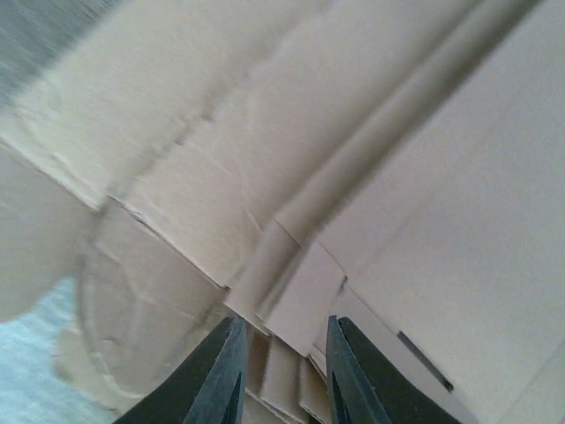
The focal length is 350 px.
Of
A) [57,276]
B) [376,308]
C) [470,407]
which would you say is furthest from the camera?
[470,407]

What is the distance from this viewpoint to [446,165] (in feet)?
0.516

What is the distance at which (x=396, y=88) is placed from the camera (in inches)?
6.35

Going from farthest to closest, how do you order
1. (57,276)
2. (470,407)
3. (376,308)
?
(470,407)
(376,308)
(57,276)

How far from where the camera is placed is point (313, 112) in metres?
0.152

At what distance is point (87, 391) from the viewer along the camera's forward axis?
0.469 feet

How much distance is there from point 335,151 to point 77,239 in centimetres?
11.3

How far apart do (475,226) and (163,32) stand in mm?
167

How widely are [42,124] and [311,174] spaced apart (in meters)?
0.109

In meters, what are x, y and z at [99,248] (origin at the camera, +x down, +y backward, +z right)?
(0.013, -0.121, -0.064)

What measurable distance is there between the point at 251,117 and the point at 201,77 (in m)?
0.027

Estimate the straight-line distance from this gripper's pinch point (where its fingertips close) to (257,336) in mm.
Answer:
53

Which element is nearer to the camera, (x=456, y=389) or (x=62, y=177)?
(x=62, y=177)

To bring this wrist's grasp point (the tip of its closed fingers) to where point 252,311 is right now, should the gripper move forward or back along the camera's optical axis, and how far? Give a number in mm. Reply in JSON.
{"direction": "forward", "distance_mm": 42}

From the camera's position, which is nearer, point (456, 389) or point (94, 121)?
point (94, 121)

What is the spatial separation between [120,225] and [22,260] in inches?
1.44

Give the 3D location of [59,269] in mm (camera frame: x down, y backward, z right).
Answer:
(22, -129, -84)

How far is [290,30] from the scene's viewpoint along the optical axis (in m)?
0.150

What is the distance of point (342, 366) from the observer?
0.258 ft

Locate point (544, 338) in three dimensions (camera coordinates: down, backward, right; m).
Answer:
(0.070, -0.188, 0.145)

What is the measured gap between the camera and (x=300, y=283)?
0.446ft

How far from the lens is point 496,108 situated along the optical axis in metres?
0.162

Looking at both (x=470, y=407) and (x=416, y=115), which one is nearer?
(x=416, y=115)

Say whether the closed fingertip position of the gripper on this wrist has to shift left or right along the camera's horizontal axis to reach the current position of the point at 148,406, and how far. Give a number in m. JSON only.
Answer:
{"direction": "left", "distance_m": 0.022}

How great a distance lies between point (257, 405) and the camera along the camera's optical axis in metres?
0.147

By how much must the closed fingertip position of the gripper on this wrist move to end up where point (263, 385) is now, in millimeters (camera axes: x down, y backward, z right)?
(29, -29, -8)

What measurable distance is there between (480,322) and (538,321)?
40 mm
